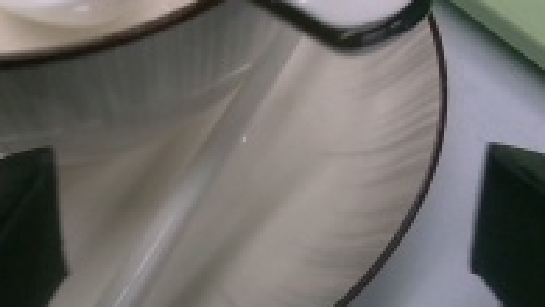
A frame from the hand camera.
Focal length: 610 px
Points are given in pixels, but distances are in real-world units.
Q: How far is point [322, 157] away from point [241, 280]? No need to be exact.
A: 4 cm
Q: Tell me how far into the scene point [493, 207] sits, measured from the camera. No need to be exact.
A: 10 cm
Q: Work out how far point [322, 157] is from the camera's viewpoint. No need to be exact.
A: 16 cm
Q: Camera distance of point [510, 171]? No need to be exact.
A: 9 cm
